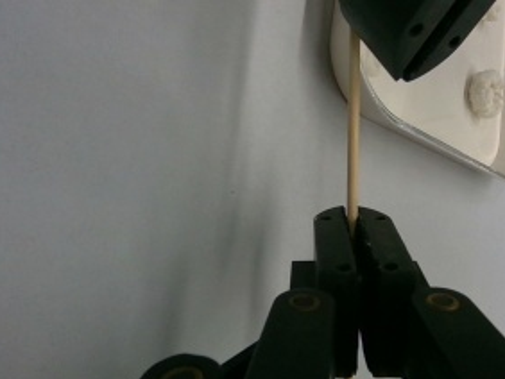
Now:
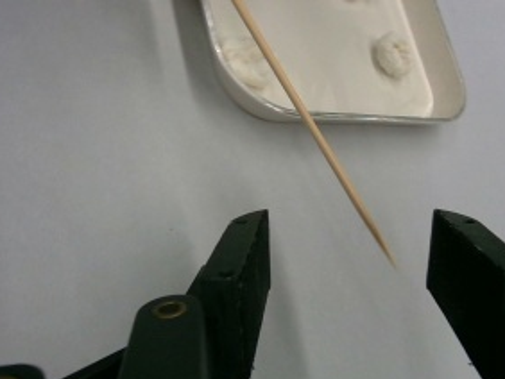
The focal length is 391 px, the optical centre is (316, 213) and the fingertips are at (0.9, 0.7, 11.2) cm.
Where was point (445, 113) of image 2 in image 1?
out of view
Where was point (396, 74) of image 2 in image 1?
[480, 113]
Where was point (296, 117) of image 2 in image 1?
[393, 124]
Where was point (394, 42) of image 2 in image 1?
[492, 82]
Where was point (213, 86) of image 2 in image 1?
[321, 52]
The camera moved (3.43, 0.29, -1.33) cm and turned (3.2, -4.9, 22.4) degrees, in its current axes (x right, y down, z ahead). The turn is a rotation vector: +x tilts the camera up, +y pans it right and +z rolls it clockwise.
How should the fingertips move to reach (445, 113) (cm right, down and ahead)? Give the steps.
Match in image 1: out of view, so can't triangulate
Depth by eye ≈ 21.8 cm
Right of the camera = (x − centre x) × depth / focal length = (445 − 316) × 21.8 / 391 = 7.2 cm
Down from the camera = (y − centre y) × depth / focal length = (113 − 213) × 21.8 / 391 = -5.6 cm
Offset = (right, down, depth) − fingertips = (7.2, -5.6, 21.8) − (0.9, 0.7, 11.2) = (6.3, -6.3, 10.6) cm
Between the fingers? no
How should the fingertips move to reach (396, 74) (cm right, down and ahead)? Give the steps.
Match in image 1: (480, 113)
Lens distortion: small
With the camera's turn undone = (480, 113) rotated by (-3.2, 4.9, -22.4) degrees = (469, 70)
Disparity in x = 469 − 396 = 73 px
Pixels from centre = 469 − 316 = 153 px
Depth = (focal length × move right − pixels from centre × move ahead) / disparity = (391 × 3.43 − 153 × (-1.33)) / 73 = (1341.13 − (-203.49)) / 73 = 1544.62 / 73 = 21.2 cm
Right of the camera = (x − centre x) × depth / focal length = (396 − 316) × 21.2 / 391 = 4.3 cm
Down from the camera = (y − centre y) × depth / focal length = (74 − 213) × 21.2 / 391 = -7.5 cm
Offset = (right, down, depth) − fingertips = (4.3, -7.5, 21.2) − (0.9, 0.7, 11.2) = (3.4, -8.2, 10.0) cm
Between the fingers? no
